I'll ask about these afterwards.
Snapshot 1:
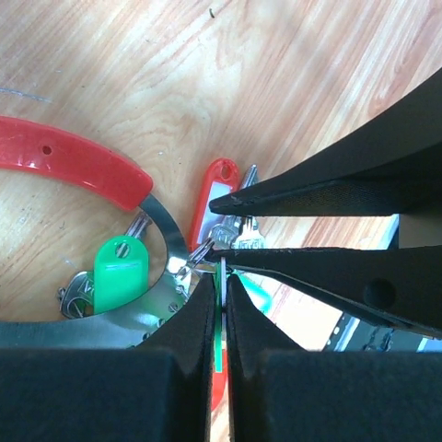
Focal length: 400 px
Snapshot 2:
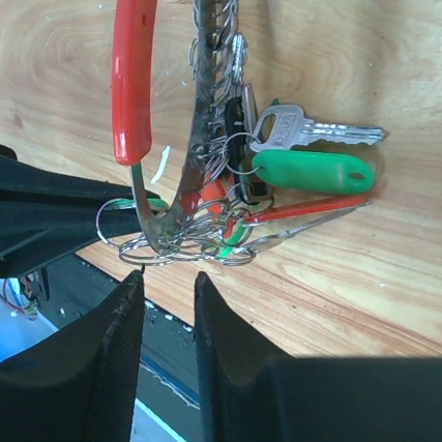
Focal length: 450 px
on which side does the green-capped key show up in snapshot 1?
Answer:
Left.
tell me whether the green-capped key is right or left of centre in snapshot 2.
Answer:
Right.
